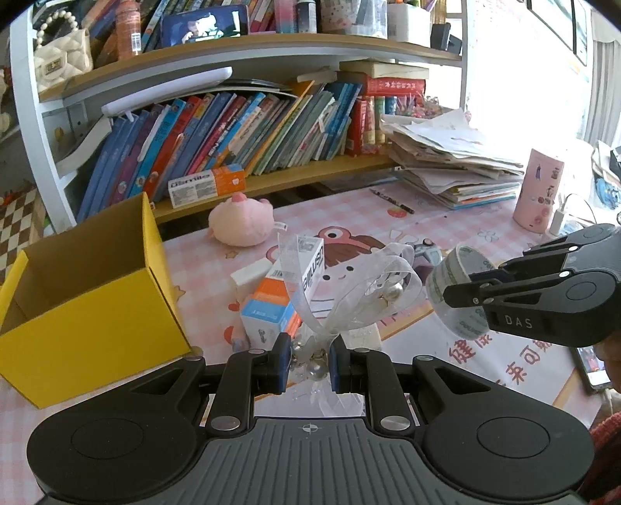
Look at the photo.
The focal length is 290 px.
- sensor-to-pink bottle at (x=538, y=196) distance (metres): 0.42
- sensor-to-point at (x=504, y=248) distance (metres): 0.42
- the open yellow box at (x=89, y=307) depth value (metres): 0.20
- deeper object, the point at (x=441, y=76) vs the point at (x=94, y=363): point at (x=441, y=76)
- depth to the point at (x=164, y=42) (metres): 0.33
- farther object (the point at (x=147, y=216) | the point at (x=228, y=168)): point at (x=228, y=168)
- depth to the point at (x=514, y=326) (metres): 0.13
